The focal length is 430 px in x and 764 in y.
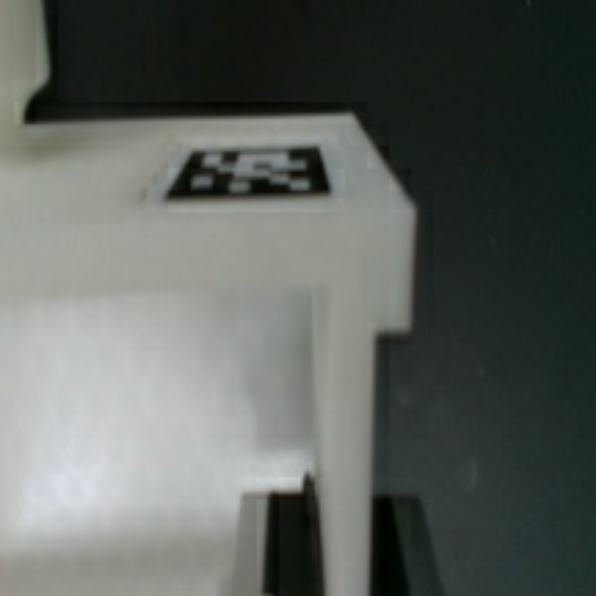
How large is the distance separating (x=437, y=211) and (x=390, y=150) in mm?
21

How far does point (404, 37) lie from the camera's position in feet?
0.460

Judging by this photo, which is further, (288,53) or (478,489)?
(478,489)

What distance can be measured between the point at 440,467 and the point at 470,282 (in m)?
0.043

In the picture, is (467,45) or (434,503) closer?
(467,45)

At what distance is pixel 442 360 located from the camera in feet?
0.524

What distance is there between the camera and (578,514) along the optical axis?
0.170 metres

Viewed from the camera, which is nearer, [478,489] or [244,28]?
[244,28]

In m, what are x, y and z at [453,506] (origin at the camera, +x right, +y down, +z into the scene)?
(0.061, 0.046, 0.170)

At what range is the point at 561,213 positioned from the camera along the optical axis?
0.149 m

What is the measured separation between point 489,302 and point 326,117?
0.070 meters

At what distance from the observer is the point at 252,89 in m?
0.144

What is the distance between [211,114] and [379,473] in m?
0.097

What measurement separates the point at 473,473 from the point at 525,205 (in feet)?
0.196

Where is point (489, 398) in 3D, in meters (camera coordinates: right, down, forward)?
(0.071, 0.021, 0.162)

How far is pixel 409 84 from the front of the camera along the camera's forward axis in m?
0.143

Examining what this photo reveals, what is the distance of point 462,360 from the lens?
15.9 centimetres

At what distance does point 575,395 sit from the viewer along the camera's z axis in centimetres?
16.1

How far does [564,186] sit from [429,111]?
49mm

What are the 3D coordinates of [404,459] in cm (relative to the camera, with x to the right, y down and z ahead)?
(4.1, 3.5, 16.7)

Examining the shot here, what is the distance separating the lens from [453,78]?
0.466 feet
